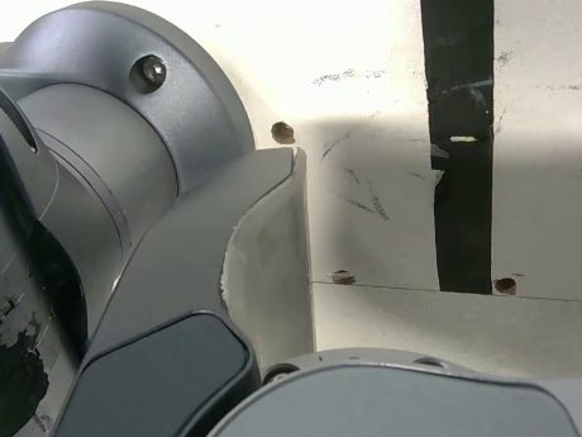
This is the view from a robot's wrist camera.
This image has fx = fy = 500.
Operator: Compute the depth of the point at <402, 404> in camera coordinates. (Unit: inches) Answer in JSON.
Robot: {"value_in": 2.2}
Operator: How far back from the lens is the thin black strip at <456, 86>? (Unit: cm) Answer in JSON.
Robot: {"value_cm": 15.3}
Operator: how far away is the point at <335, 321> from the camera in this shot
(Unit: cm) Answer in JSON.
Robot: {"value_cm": 23.4}
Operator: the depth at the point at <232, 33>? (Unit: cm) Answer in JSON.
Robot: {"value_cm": 16.6}
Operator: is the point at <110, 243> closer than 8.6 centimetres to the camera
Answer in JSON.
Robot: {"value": false}
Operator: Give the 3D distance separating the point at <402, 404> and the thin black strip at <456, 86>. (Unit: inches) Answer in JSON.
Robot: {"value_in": 4.8}
